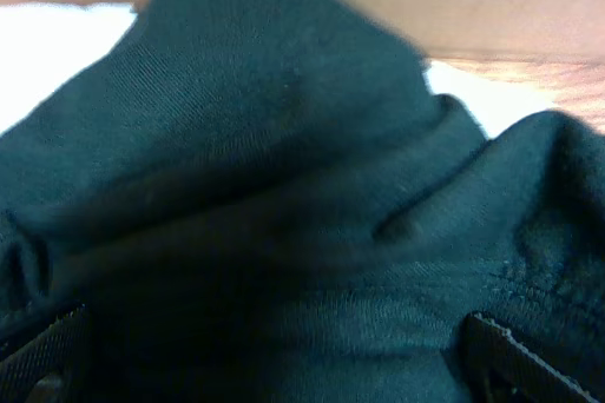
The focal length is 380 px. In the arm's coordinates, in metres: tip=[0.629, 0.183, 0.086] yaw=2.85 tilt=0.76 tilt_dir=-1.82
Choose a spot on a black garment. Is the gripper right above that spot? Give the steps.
Black garment: pixel (278, 213)
Going straight down, the gripper lands at: (278, 327)
Error right in the picture ~ 0.000 m
Error up in the picture ~ 0.028 m
Picture right, in the arm's axes = (cos(yaw), sin(yaw)) = (cos(2.85), sin(2.85)) = (-0.958, 0.287)
Picture up, in the arm's axes = (-sin(yaw), cos(yaw)) = (-0.287, -0.958)
Move = error right * picture right + error up * picture up = 0.000 * (-0.958, 0.287) + 0.028 * (-0.287, -0.958) = (-0.008, -0.027) m
Target = tip + move = (0.629, 0.183) + (-0.008, -0.027) = (0.621, 0.156) m
Distance to move = sqrt((-0.008)**2 + (-0.027)**2) = 0.028 m
Lined up (within 0.02 m)? 0.028 >= 0.02, so no
